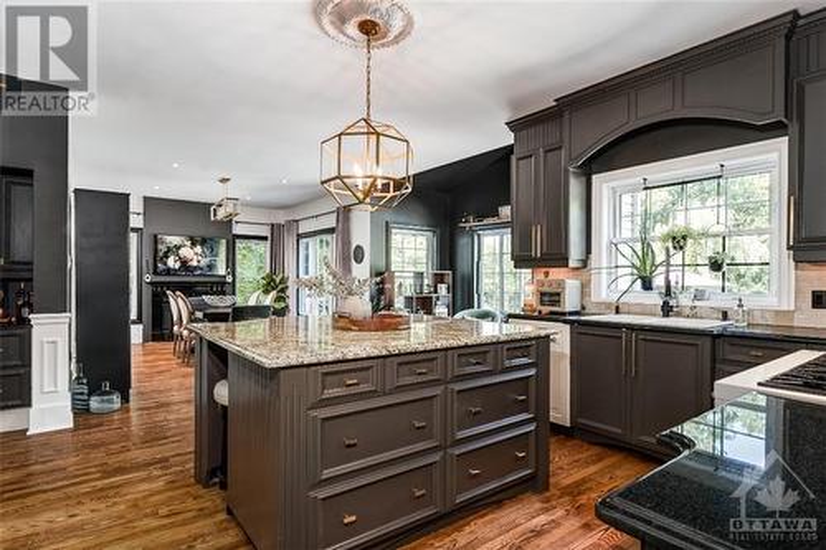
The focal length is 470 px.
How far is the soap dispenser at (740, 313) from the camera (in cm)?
311.1
